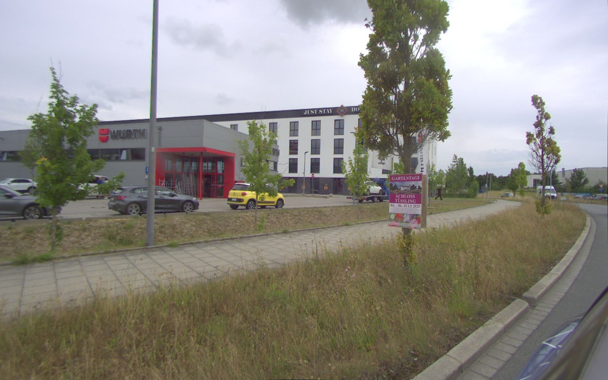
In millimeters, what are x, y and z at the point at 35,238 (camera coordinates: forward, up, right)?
(11093, -1760, -9339)

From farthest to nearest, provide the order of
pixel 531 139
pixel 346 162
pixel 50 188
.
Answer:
pixel 346 162 > pixel 531 139 > pixel 50 188

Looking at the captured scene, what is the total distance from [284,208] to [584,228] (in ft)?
48.2

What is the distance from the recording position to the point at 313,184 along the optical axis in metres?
55.1

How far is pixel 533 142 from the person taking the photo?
46.6 ft

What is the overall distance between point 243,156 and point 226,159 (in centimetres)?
1783

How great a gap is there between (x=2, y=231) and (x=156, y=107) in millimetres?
8892

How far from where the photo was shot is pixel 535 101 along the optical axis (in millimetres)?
14496

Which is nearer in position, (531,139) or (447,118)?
(447,118)

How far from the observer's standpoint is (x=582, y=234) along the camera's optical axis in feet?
31.0

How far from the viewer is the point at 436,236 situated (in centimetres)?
783

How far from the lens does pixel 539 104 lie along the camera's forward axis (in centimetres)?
1414

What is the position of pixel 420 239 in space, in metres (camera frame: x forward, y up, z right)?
(7.58, -1.23, 2.89)

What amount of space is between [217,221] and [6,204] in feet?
26.5

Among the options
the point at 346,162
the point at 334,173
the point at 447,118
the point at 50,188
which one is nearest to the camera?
the point at 447,118

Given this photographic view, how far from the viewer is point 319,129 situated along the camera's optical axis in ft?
180

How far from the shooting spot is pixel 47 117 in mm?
8679

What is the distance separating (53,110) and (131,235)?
5.57 metres

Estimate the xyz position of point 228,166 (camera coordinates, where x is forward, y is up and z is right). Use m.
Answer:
(30.72, 1.90, -7.02)

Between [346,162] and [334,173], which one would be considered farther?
[334,173]

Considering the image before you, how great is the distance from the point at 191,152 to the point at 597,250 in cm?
2746

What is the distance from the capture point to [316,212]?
21.3 m
